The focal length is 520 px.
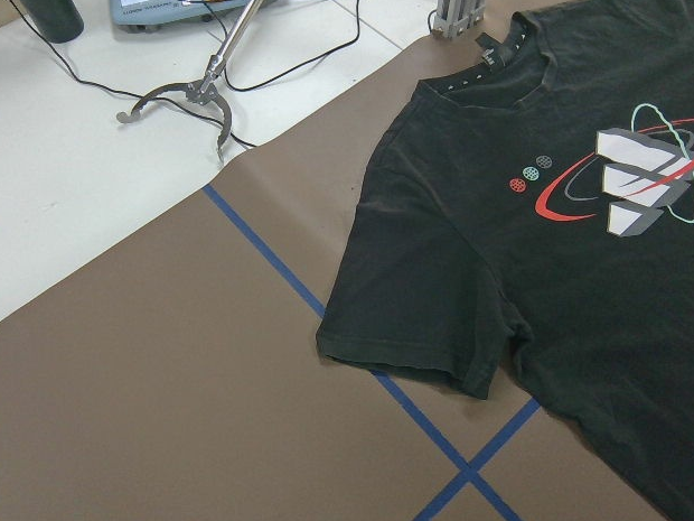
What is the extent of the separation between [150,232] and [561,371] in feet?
1.425

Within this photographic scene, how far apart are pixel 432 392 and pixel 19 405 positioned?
380 millimetres

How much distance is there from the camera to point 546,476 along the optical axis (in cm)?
43.4

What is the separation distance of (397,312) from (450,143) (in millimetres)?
218

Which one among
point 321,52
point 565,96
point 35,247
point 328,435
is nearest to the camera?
point 328,435

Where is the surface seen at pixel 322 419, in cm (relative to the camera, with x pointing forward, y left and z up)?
(46.2, 2.1, -14.1)

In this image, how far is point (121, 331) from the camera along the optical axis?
0.507m

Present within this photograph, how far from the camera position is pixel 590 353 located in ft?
1.570

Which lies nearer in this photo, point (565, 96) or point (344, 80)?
point (565, 96)

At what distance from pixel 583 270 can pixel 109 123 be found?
0.678 m

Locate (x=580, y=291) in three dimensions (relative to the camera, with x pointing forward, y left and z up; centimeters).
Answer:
(50.9, -22.7, -3.1)

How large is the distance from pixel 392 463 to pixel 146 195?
487mm

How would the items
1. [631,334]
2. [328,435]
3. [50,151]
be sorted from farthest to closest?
[50,151] → [631,334] → [328,435]

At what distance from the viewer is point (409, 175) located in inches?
22.67

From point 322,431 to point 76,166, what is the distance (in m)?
0.539

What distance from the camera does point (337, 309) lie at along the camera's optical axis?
19.99 inches

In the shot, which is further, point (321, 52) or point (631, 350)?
point (321, 52)

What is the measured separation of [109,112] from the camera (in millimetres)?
785

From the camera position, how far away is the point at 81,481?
0.444 meters

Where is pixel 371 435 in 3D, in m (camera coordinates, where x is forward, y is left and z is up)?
(0.454, -0.021, -0.153)

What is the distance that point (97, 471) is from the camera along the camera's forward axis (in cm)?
44.7

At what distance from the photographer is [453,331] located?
1.608 ft

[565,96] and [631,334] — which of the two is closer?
[631,334]
